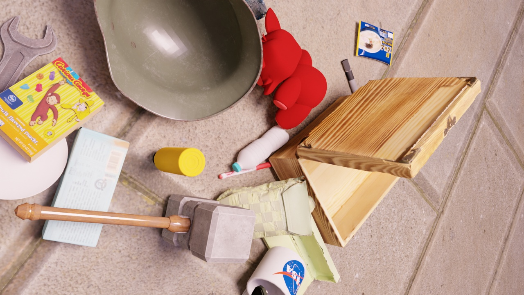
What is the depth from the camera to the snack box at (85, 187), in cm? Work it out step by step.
Edge pixels: (103, 134), (67, 243)
Physical size across the view ≈ 17.7 cm
Apparent size = √((103 − 67)² + (243 − 134)²) = 115 px
Focal length ≈ 380 px
Distance = focal length × physical size ÷ apparent size = 380 × 17.7 ÷ 115 = 58.5 cm
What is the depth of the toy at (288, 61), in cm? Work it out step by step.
Edge pixels: (265, 14), (323, 99)
Physical size across the view ≈ 20.2 cm
Apparent size = √((323 − 265)² + (99 − 14)²) = 103 px
Distance = focal length × physical size ÷ apparent size = 380 × 20.2 ÷ 103 = 74.5 cm
